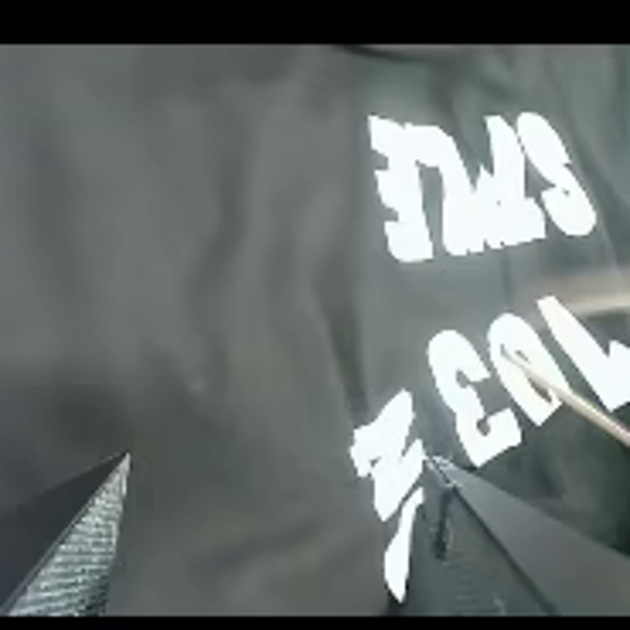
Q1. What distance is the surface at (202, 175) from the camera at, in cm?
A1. Around 38.5 cm.

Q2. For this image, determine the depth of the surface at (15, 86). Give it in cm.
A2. 32.2 cm.

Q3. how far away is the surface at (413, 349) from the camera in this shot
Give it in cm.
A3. About 45.2 cm from the camera.

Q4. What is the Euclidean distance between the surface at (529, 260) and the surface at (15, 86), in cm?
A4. Approximately 34.8 cm.

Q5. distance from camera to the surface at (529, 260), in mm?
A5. Somewhere near 547 mm.

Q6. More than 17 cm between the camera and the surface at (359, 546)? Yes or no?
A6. yes

